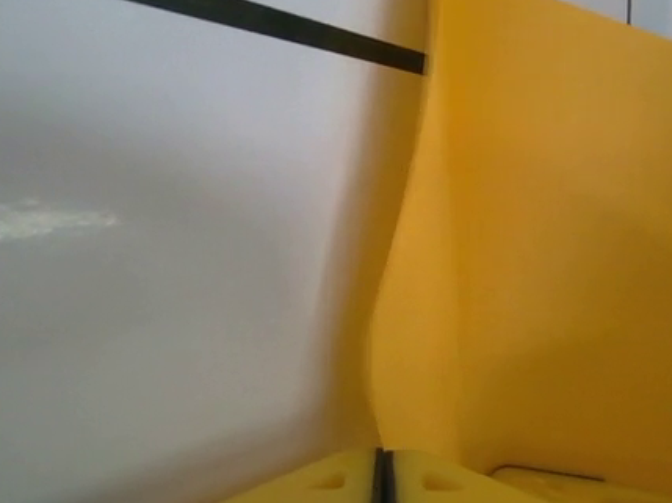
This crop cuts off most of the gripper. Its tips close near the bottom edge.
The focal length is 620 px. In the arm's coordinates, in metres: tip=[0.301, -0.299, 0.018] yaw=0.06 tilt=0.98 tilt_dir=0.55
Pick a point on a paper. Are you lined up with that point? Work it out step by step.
Paper: pixel (625, 195)
Going straight down, the gripper lands at: (333, 462)
Offset right in the picture ≈ 0.042 m
Offset up in the picture ≈ 0.044 m
Picture right, in the arm's axes = (cos(yaw), sin(yaw)) = (cos(0.06), sin(0.06)) = (0.998, 0.060)
Picture up, in the arm's axes = (-sin(yaw), cos(yaw)) = (-0.060, 0.998)
Move = offset right × picture right + offset up × picture up = 0.042 × (0.998, 0.060) + 0.044 × (-0.060, 0.998) = (0.039, 0.046) m
Target = tip + move = (0.301, -0.299) + (0.039, 0.046) = (0.340, -0.253) m
Distance to move = √(0.039² + 0.046²) = 0.060 m
Lined up (within 0.02 m)? 0.060 ≥ 0.02, so no
